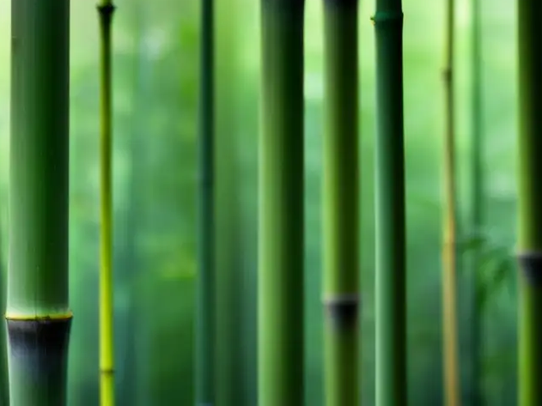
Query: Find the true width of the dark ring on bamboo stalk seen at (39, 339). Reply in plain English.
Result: It measures about 0.09 m.
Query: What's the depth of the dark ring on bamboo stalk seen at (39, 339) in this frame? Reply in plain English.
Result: Estimated at 2.25 m.
